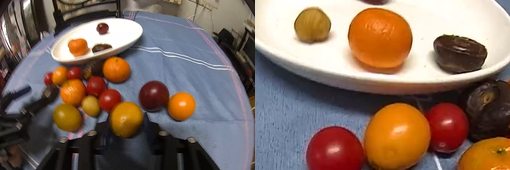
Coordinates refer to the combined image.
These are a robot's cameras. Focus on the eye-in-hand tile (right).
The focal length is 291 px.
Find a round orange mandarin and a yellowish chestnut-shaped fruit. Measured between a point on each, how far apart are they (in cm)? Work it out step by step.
Round orange mandarin: at (379, 38), depth ≈ 18.3 cm
Yellowish chestnut-shaped fruit: at (312, 24), depth ≈ 21.7 cm
Gap across the image ≈ 5.5 cm
Depth gap = 21.7 − 18.3 = 3.4 cm
Distance = √(gap across the image² + depth gap²) = √(5.5² + 3.4²) = 6.5 cm
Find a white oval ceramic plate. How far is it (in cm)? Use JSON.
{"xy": [499, 26], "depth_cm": 24.3}
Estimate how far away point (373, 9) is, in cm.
19.0
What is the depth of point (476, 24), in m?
0.267
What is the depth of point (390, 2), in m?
0.290
